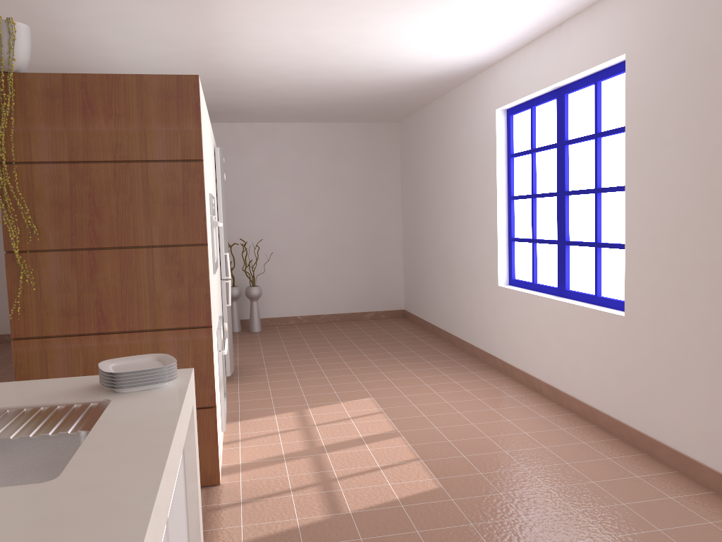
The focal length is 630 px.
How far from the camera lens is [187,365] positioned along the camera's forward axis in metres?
3.04

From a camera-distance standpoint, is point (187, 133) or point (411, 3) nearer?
point (187, 133)

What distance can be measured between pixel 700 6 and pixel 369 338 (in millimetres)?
4633

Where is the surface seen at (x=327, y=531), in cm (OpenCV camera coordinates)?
(-14, 109, 262)

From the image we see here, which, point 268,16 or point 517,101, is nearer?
point 268,16

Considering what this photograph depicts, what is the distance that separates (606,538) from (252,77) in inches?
167

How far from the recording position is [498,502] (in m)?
2.84

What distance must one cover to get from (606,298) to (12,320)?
3.25 meters

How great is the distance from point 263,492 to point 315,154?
5.38 metres

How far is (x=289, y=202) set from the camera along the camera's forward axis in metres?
7.75

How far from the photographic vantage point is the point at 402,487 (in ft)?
9.92

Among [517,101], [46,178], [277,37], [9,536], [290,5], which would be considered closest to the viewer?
[9,536]

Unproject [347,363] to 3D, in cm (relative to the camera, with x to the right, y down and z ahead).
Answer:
(-12, 84, 564)

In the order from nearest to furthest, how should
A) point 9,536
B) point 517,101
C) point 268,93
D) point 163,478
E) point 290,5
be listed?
1. point 9,536
2. point 163,478
3. point 290,5
4. point 517,101
5. point 268,93

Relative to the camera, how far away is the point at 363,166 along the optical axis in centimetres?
791

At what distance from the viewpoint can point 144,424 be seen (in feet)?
5.22

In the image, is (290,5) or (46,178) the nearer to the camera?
(46,178)

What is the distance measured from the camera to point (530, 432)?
371 centimetres

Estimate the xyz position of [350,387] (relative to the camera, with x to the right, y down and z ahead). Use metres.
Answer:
(-0.08, 0.90, 4.83)

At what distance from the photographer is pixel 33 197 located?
9.34 feet

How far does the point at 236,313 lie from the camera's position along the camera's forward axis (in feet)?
24.4

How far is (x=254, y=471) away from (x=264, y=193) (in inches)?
192

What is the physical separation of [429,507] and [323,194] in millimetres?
5471
